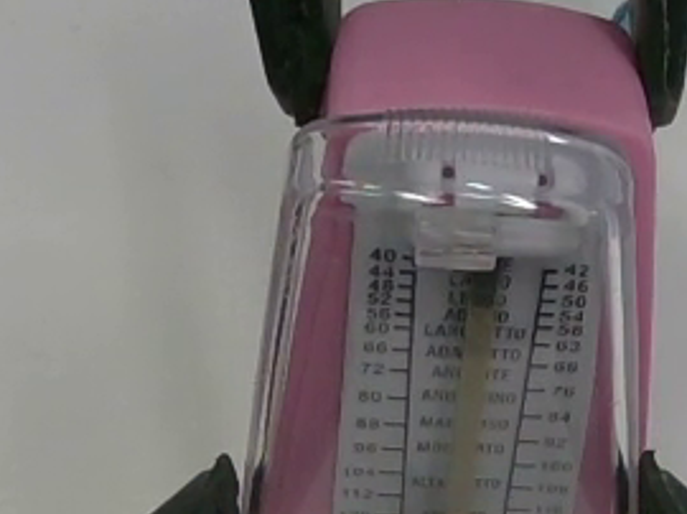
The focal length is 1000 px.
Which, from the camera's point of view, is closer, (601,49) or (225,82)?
(601,49)

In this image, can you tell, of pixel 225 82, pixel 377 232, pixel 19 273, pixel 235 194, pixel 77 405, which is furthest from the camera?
pixel 225 82

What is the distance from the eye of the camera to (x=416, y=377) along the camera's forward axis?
0.434 feet

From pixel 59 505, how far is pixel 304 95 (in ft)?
0.686

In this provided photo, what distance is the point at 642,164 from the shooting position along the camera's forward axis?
0.388 feet

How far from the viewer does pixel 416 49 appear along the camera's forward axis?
121 mm

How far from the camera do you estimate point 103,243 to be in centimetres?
37.9

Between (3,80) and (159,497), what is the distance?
221 mm

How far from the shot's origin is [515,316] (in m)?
0.127

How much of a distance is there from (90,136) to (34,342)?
0.353 ft

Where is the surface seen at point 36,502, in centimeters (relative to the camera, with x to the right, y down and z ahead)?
(-9.0, 7.3, 30.3)

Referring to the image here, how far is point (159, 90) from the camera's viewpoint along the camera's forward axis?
1.457ft

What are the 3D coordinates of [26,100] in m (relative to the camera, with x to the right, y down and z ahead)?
(-0.128, -0.063, 0.439)

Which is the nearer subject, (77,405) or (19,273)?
(77,405)

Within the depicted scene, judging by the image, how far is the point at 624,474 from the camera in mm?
139

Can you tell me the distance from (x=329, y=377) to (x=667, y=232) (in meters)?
0.285

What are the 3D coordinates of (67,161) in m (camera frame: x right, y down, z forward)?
(-0.106, -0.036, 0.412)

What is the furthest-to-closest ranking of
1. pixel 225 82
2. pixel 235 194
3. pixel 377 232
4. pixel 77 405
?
pixel 225 82, pixel 235 194, pixel 77 405, pixel 377 232

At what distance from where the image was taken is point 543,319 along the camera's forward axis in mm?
126

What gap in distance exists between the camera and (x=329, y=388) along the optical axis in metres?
0.134

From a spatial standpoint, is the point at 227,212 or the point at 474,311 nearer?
the point at 474,311

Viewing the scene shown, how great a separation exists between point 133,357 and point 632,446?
232mm

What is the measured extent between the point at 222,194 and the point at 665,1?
0.289 m
